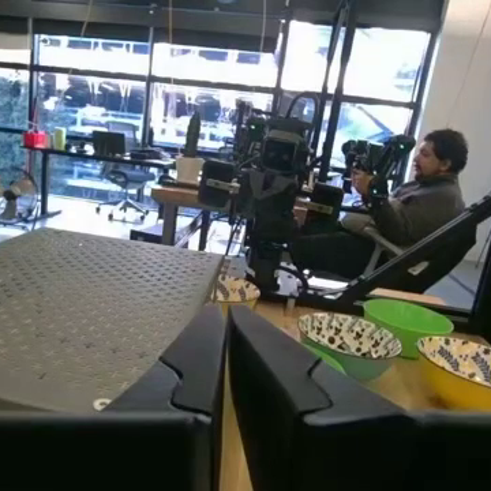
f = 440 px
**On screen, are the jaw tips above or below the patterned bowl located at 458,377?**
Above.

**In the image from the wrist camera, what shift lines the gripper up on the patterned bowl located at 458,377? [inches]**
Right 10.5 in, down 8.7 in.

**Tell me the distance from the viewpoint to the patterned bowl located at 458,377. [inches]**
17.7 in.

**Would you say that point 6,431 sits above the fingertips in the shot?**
No.

